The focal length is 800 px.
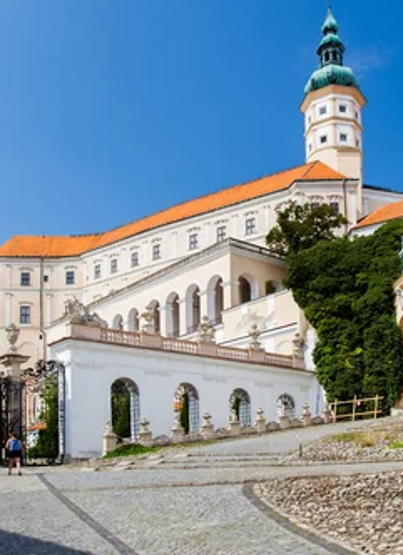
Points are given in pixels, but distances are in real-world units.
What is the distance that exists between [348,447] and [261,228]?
5091 centimetres

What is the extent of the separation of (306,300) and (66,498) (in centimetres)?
3706

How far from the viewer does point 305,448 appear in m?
23.9

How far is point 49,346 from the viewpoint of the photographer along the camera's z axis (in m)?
31.2

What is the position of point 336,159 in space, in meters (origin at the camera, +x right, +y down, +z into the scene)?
(13.47, -11.71, 78.31)

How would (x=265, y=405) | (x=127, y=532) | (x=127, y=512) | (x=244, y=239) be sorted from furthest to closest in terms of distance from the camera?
(x=244, y=239) → (x=265, y=405) → (x=127, y=512) → (x=127, y=532)

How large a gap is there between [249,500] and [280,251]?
5360 cm

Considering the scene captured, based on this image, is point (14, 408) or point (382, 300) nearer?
point (14, 408)

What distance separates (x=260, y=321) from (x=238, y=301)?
21.1 ft

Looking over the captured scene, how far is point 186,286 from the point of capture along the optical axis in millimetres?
67716

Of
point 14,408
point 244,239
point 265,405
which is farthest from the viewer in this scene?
point 244,239

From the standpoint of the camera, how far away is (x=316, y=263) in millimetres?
49380

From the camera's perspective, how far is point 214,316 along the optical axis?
6388cm

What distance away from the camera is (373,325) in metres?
44.9

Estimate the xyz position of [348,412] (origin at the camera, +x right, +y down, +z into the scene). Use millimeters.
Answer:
(8090, 7388, 43751)

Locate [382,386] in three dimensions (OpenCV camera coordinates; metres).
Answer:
(9.91, 6.01, 43.55)

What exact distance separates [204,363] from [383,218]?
29.8 m

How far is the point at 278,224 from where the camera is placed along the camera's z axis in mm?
60928

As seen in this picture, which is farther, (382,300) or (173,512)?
(382,300)

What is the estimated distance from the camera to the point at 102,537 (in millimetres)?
9209

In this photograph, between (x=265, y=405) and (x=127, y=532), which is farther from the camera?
(x=265, y=405)

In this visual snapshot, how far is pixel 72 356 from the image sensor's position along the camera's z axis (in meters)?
29.8

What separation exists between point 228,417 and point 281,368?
670 centimetres
